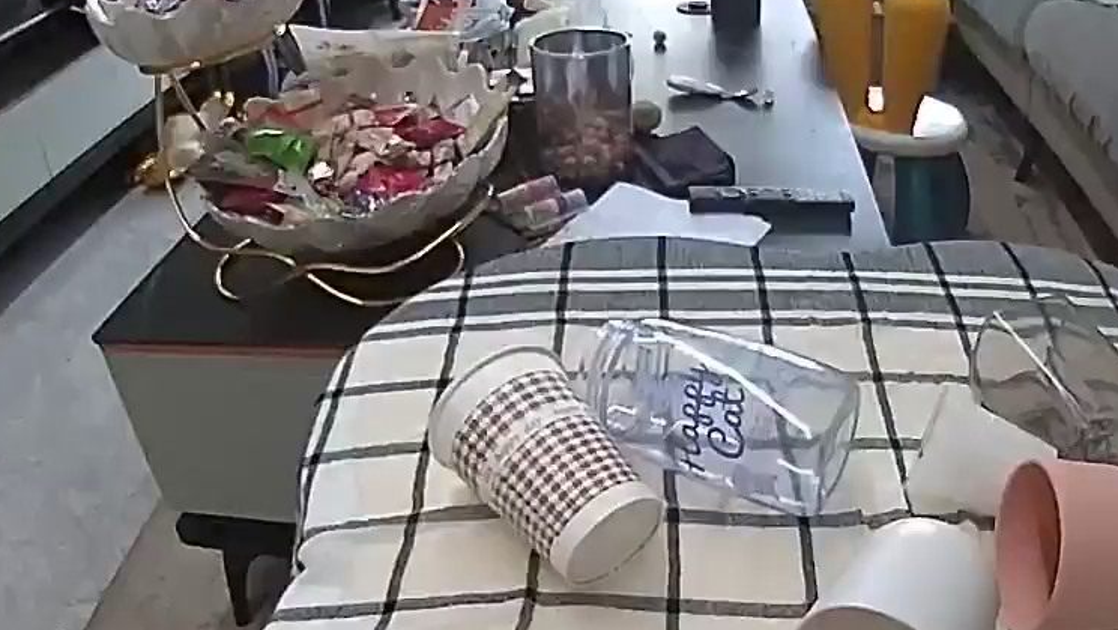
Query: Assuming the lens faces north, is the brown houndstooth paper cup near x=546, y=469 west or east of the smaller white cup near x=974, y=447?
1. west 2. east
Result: 1
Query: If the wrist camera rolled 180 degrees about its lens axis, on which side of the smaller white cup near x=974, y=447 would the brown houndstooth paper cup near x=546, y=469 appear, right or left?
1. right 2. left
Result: 1
